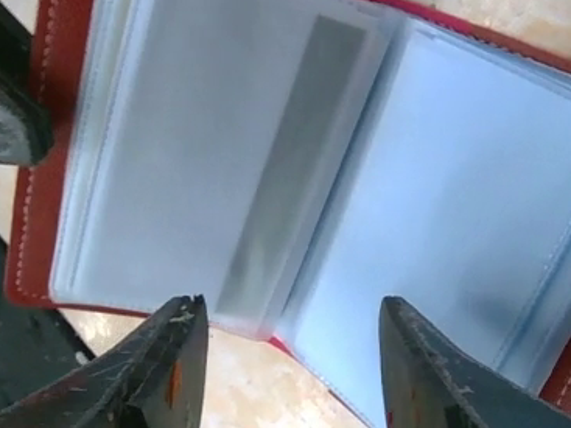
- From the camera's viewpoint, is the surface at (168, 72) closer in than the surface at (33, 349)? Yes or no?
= yes
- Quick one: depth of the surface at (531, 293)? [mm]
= 137
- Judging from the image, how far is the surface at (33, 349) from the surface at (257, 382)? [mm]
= 148
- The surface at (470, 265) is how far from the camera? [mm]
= 147
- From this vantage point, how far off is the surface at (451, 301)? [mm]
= 151
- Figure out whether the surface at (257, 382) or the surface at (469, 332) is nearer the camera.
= surface at (469, 332)
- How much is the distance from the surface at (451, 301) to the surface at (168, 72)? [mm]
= 81
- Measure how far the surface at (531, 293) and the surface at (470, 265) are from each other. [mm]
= 15
